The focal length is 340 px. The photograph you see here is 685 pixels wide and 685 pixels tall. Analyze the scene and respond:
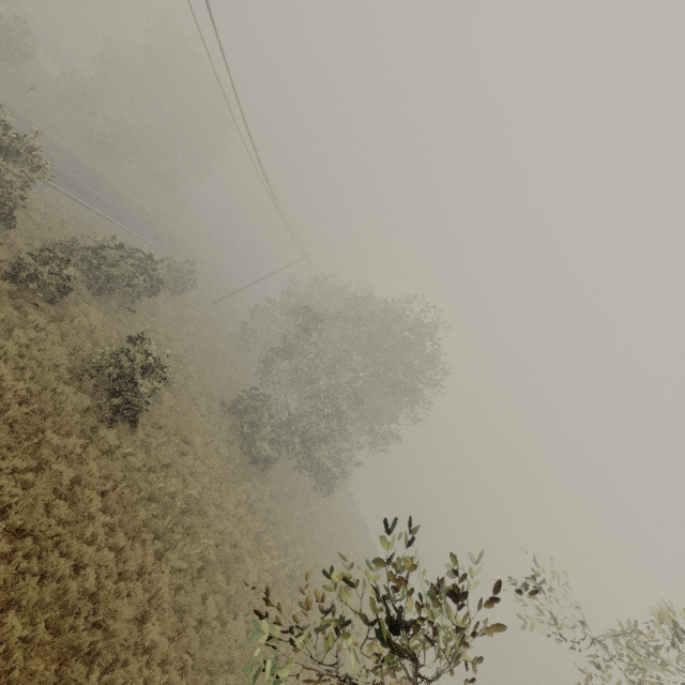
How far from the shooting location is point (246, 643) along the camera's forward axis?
454 inches

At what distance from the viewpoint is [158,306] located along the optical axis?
22.0 meters

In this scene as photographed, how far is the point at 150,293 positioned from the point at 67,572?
14.1m

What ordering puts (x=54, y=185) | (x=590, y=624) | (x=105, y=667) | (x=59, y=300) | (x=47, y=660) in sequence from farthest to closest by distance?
(x=590, y=624)
(x=54, y=185)
(x=59, y=300)
(x=105, y=667)
(x=47, y=660)

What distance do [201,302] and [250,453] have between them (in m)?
19.0

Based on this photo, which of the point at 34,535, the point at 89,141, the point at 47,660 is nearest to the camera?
the point at 47,660

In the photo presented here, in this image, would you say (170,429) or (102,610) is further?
(170,429)

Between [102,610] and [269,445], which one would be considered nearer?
[102,610]

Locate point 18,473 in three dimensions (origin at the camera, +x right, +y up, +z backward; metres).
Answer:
(-8.15, -3.30, -8.62)

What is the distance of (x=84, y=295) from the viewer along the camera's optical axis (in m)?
15.9

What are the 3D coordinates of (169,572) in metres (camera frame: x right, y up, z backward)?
(-5.51, -7.32, -10.92)

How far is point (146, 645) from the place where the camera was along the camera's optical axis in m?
8.45

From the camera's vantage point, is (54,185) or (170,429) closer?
(170,429)

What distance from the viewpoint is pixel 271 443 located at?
820 inches

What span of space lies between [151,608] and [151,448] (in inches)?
217

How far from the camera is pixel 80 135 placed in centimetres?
3178

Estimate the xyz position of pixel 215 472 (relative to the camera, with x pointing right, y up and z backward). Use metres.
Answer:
(-5.94, -6.09, -16.03)

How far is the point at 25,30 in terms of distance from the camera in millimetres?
24281

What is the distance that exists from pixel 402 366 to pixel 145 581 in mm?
15929

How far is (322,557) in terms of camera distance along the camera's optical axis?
21.4 metres

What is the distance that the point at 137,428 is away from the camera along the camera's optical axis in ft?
45.5
